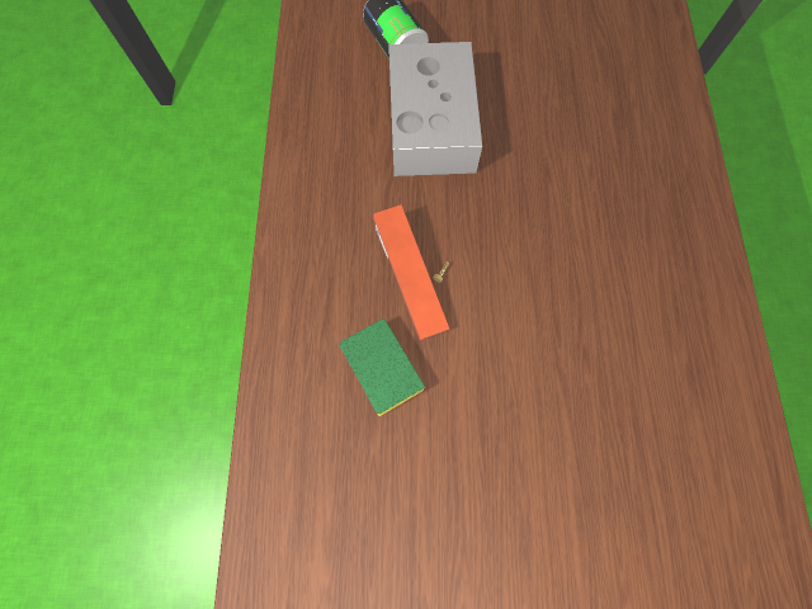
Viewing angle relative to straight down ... 18°
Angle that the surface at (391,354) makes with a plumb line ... 90°
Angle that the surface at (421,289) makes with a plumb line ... 81°
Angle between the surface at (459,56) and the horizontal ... 0°
